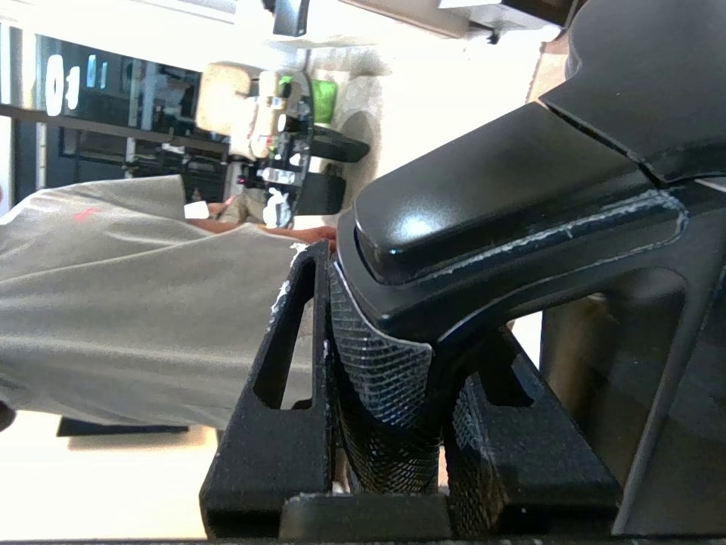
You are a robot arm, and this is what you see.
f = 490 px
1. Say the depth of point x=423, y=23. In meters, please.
1.658 m
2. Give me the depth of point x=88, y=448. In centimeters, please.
248.9 cm
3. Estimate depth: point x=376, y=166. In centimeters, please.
262.9 cm
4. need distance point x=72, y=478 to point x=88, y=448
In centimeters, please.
20.9 cm
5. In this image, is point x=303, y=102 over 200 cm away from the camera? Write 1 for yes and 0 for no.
1
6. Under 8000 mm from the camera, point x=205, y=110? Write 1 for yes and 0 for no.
1
